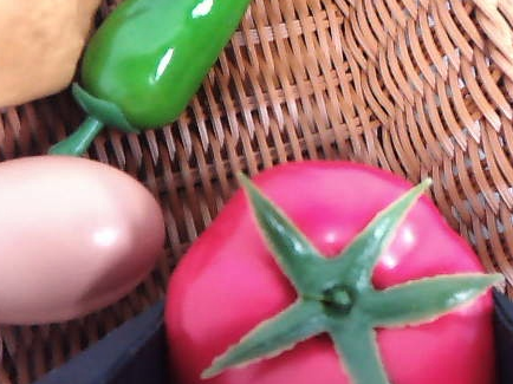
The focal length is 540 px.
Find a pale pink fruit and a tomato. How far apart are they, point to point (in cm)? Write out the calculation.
Pale pink fruit: pixel (47, 239), depth ≈ 13.2 cm
Tomato: pixel (337, 370), depth ≈ 10.3 cm
Offset across the image ≈ 7.4 cm
Depth offset = 13.2 - 10.3 = 2.9 cm
Total distance = √(offset across the image² + depth offset²) = √(7.4² + 2.9²) = 7.9 cm
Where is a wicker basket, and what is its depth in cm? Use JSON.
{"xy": [420, 51], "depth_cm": 16.5}
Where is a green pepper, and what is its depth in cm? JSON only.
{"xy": [189, 8], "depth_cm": 16.0}
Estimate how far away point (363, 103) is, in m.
0.192
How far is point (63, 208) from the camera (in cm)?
13.3
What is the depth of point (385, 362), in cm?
10.5
